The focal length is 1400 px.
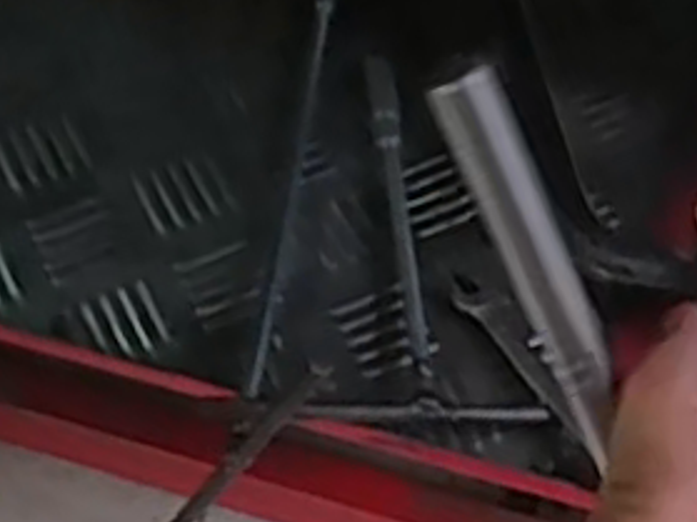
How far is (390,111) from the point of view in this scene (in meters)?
0.622

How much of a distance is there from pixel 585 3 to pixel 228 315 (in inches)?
9.76

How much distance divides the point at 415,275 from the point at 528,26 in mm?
113

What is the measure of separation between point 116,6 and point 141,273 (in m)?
0.158

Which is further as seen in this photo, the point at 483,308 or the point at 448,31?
the point at 448,31

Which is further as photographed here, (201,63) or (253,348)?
(201,63)

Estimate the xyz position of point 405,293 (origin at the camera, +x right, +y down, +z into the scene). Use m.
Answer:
(0.023, 0.013, 0.560)

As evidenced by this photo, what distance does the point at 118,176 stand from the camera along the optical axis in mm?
609

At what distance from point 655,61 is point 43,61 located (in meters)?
0.283

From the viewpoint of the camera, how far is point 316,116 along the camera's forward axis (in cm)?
62.1

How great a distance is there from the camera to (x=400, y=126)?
2.025ft

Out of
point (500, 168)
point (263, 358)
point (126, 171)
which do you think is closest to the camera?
point (500, 168)

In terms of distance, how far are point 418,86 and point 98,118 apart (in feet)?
0.472

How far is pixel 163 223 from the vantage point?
59.6 centimetres

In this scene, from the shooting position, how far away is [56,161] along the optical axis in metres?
0.616

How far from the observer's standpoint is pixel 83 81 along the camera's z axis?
0.643 m

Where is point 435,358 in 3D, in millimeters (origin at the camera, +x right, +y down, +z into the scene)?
(35, 39, 553)

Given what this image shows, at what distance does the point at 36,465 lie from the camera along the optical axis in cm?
88.6

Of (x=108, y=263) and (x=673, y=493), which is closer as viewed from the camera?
(x=673, y=493)

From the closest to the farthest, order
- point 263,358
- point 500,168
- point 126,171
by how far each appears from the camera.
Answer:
1. point 500,168
2. point 263,358
3. point 126,171

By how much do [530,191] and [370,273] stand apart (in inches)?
14.59

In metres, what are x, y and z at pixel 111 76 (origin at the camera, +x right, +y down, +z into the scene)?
(-0.109, -0.085, 0.644)

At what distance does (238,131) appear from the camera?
0.618 m
